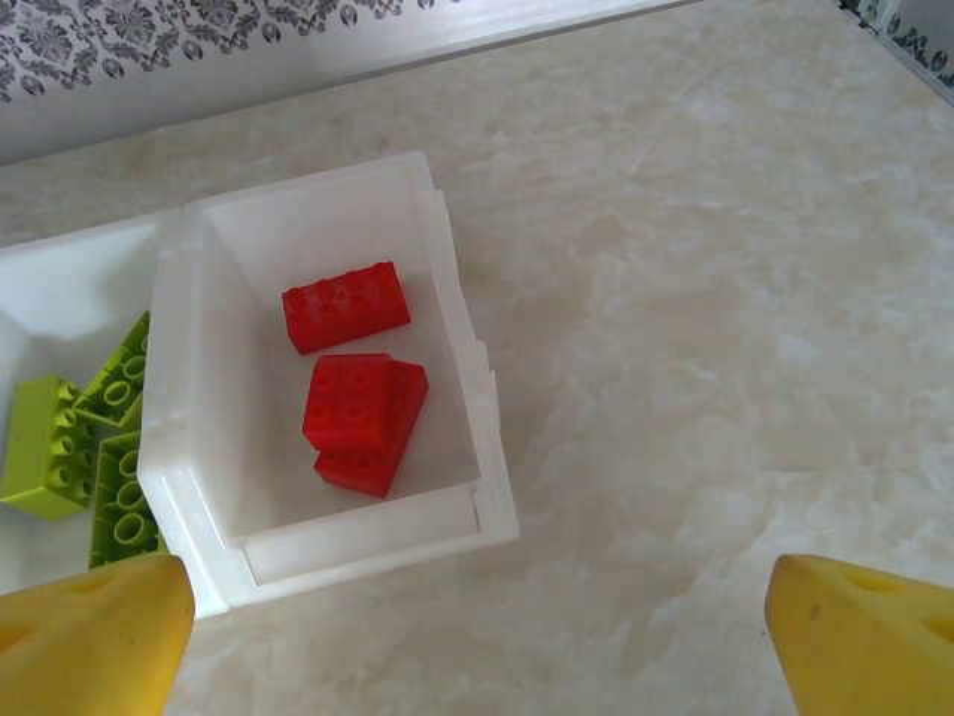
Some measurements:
**Suppose the picture is spun 180°: on which side of the red lego located at (349, 306) does the lime green lego located at (48, 466) land, left or right?**
Right.

**Which edge should a side-to-side scan start from, right or left, if the lime green lego located at (48, 466) is meant to come after the red lego located at (349, 306)?**
Right.

